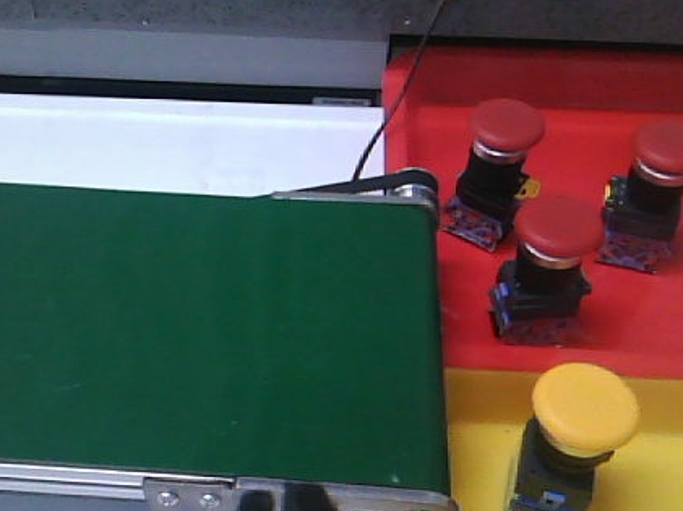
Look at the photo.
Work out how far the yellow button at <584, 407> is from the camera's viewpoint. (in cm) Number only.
29.3

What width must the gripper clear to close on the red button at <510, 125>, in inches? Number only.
1.4

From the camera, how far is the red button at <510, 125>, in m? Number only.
0.397

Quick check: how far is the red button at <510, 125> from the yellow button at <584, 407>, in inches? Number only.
6.6

